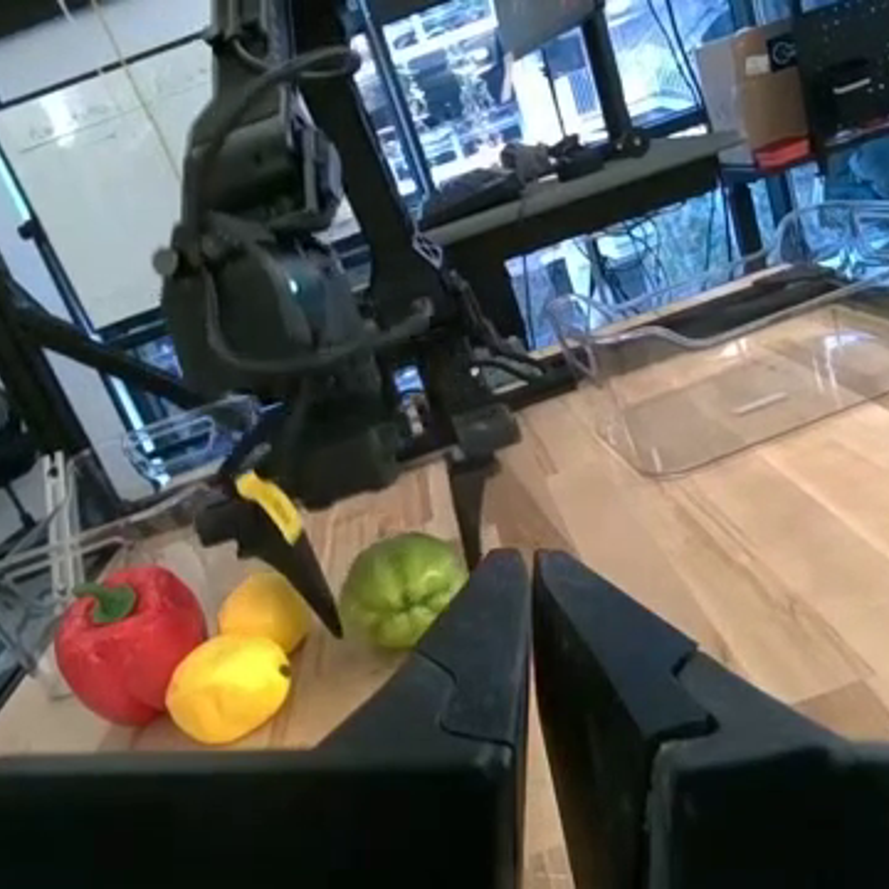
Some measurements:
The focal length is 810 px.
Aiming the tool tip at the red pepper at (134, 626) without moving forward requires 0.19 metres to the left and 0.19 metres down.
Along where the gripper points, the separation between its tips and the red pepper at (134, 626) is 0.28 metres.
